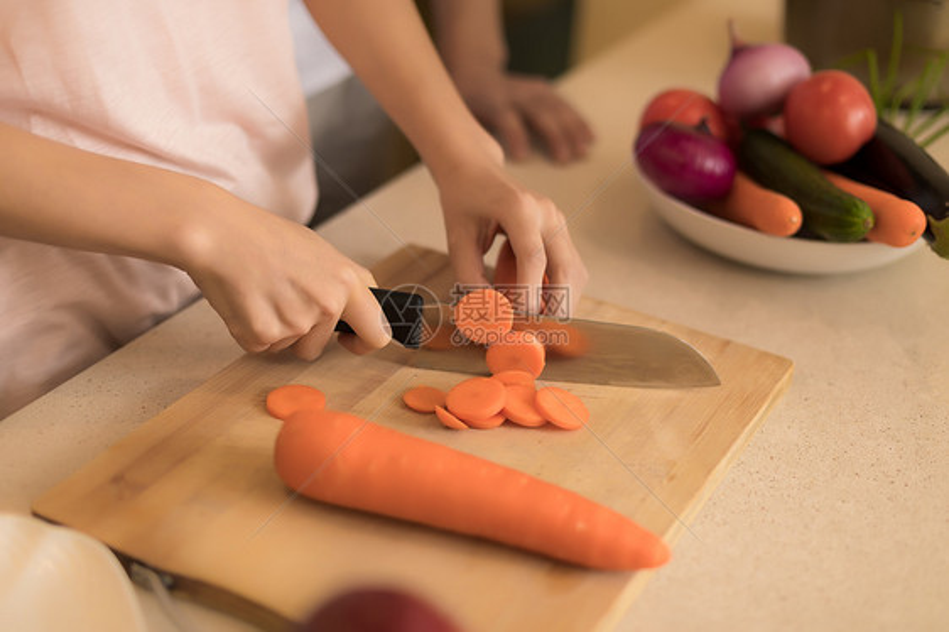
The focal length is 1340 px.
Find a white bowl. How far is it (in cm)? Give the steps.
Location: (769, 244)
Opposite edges: (650, 203), (914, 250)
Apparent size = √((914 − 650)² + (250 − 203)²) = 268 px
Physical size ≈ 18.9 cm
Depth = focal length × physical size / apparent size = 1340 × 18.9 / 268 = 94.5 cm
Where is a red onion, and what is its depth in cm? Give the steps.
Location: (684, 161)
Opposite edges: (637, 141), (732, 181)
Apparent size = √((732 − 637)² + (181 − 141)²) = 103 px
Physical size ≈ 7.3 cm
Depth = focal length × physical size / apparent size = 1340 × 7.3 / 103 = 95.0 cm
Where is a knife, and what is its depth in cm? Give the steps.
Location: (559, 338)
Opposite edges: (340, 321), (715, 372)
Apparent size = √((715 − 340)² + (372 − 321)²) = 378 px
Physical size ≈ 23.6 cm
Depth = focal length × physical size / apparent size = 1340 × 23.6 / 378 = 83.7 cm
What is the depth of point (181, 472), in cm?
75.8
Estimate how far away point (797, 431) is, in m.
0.83
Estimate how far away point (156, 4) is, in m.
0.86
